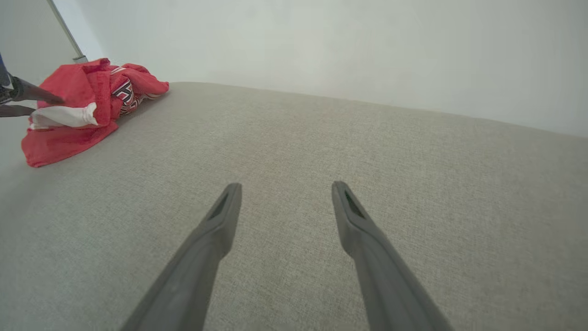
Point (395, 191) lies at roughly 0.219 m from the camera.
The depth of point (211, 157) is 0.279 m.
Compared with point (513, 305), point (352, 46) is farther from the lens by 0.345 m.
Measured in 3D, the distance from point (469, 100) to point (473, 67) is 0.065 m.
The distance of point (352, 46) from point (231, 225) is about 0.532 m.
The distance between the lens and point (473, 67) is 0.417 m.
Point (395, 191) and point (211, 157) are 0.217 m apart.
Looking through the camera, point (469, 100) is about 0.453 m away.
